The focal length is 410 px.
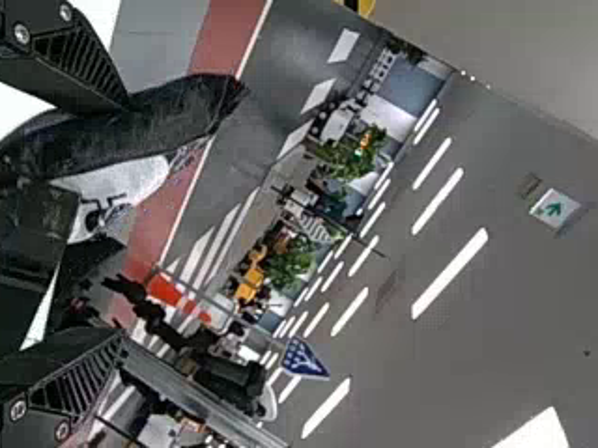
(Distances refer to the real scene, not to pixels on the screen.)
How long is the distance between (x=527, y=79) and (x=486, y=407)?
2043 mm

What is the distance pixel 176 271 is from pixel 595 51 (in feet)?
14.70

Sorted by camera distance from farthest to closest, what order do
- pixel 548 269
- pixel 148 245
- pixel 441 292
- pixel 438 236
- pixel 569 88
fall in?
pixel 438 236 > pixel 441 292 > pixel 148 245 > pixel 548 269 > pixel 569 88

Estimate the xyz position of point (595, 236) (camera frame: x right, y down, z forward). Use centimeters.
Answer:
(190.6, 7.8, 272.6)

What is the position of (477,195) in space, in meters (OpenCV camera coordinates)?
(2.243, -0.368, 5.261)

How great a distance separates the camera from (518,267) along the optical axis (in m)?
3.36

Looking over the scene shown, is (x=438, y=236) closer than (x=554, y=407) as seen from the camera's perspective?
No

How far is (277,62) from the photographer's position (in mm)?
4121

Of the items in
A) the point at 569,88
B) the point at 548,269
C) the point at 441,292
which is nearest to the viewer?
the point at 569,88

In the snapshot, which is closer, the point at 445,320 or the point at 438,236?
the point at 445,320

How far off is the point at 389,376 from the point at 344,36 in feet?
17.14

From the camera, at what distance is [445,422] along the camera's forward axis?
9.958 ft

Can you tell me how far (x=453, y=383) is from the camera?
3.25 metres

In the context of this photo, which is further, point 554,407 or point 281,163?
point 281,163

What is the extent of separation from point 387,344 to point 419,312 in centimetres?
67.1

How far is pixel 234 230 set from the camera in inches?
282.57

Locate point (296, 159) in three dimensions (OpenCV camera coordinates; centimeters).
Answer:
(-8.2, -145.6, 913.9)

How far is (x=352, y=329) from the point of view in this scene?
23.421 feet

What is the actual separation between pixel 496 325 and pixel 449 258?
1.77 meters

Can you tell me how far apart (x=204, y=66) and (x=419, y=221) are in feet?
17.07

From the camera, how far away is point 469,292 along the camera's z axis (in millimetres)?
3919

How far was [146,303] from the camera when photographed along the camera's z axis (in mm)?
1907

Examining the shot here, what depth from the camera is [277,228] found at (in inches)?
458.96
